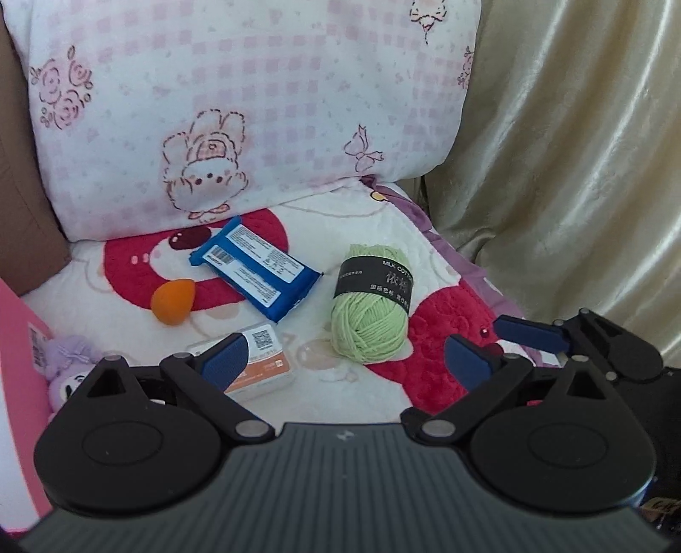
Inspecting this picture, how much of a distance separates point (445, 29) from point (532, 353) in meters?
0.454

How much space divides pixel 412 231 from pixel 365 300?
0.608ft

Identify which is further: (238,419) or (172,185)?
(172,185)

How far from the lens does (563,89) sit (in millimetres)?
437

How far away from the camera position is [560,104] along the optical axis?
18.03 inches

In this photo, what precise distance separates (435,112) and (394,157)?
101 millimetres

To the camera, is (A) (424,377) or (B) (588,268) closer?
(A) (424,377)

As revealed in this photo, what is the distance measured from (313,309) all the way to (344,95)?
0.257 m

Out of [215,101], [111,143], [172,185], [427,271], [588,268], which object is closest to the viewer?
[111,143]

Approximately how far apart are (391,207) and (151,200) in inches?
12.48

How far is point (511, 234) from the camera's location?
24.66 inches

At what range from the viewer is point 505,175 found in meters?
0.630

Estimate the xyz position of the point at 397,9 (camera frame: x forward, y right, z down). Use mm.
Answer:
(291, 66, -307)

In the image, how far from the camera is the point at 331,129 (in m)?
0.375

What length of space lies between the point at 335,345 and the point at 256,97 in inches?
10.44

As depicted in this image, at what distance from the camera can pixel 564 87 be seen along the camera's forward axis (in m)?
0.433

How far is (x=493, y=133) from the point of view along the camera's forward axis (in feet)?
1.878

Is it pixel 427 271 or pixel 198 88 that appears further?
pixel 427 271

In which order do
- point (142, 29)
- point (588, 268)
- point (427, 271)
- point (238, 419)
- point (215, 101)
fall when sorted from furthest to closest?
point (588, 268) → point (427, 271) → point (215, 101) → point (142, 29) → point (238, 419)

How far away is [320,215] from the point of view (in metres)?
0.409

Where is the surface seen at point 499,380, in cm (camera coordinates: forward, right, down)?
(7.7, 4.4, 3.3)

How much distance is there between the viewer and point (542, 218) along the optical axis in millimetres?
539

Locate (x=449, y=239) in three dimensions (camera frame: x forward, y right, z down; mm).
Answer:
(771, 269, -58)
